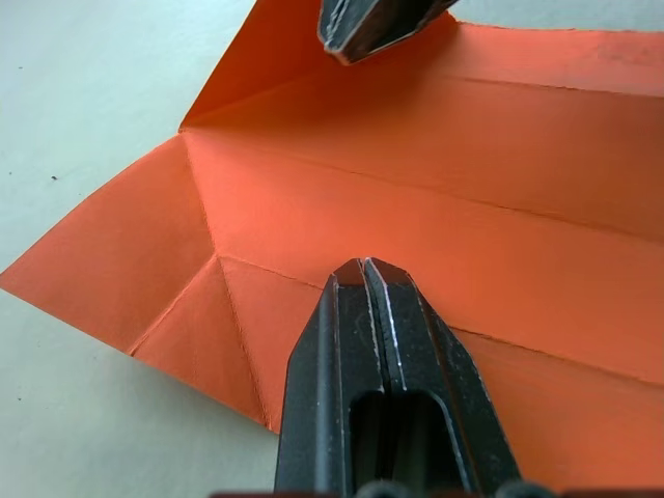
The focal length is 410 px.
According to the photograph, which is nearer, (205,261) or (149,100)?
(205,261)

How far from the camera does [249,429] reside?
0.086 meters

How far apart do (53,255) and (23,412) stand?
0.125ft

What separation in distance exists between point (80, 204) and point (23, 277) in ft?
0.085

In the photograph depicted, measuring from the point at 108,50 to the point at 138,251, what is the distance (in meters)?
0.116

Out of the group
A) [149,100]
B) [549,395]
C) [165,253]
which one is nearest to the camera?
[549,395]

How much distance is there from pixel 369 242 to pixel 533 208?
44 millimetres

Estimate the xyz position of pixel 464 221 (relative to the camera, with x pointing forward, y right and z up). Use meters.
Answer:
(0.108, 0.035, 0.007)

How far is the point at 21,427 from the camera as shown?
9.5cm

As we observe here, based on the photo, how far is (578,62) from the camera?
12.8 cm

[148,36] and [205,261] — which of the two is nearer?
[205,261]

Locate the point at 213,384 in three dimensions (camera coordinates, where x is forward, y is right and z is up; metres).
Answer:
(0.091, -0.026, -0.030)

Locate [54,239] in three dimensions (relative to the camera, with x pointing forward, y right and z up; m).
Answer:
(0.104, -0.071, 0.002)

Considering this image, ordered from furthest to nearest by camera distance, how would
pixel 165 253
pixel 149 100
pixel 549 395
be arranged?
pixel 149 100, pixel 165 253, pixel 549 395

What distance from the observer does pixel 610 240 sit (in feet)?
0.317

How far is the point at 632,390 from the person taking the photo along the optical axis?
79mm

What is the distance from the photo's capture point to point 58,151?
14.2cm

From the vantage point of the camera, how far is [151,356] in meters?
0.093

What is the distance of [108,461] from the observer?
0.293 feet

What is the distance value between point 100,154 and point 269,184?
6.1 centimetres

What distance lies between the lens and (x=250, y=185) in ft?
0.401

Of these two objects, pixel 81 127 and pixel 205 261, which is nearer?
pixel 205 261

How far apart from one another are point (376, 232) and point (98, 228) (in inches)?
2.87
